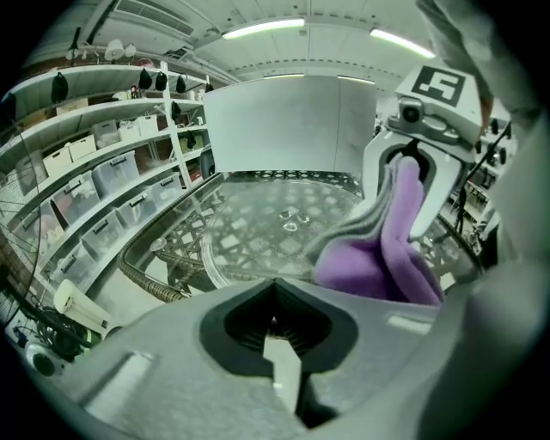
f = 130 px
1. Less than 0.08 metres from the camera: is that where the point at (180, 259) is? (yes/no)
No
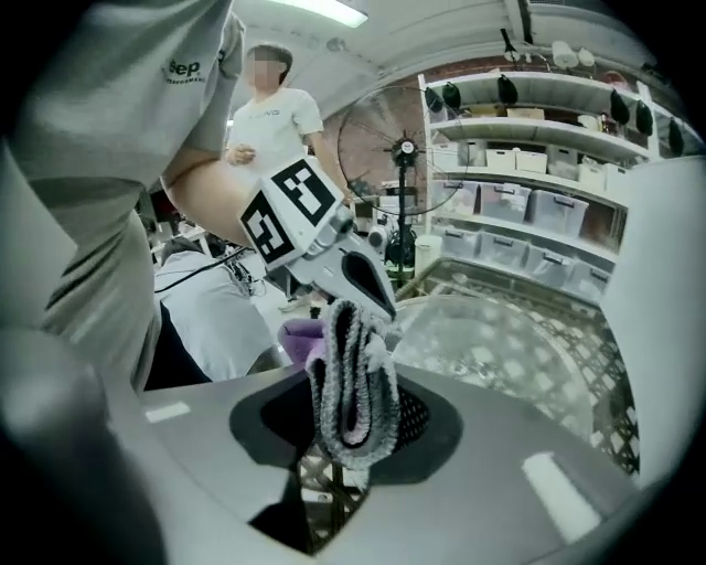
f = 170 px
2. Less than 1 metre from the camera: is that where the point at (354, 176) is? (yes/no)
No
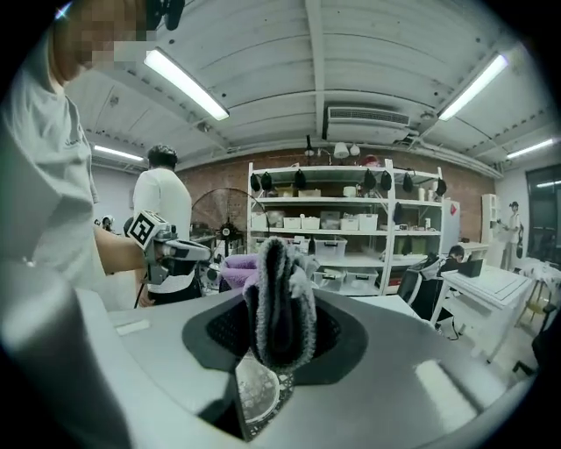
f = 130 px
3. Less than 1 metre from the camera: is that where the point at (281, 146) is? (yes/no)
No
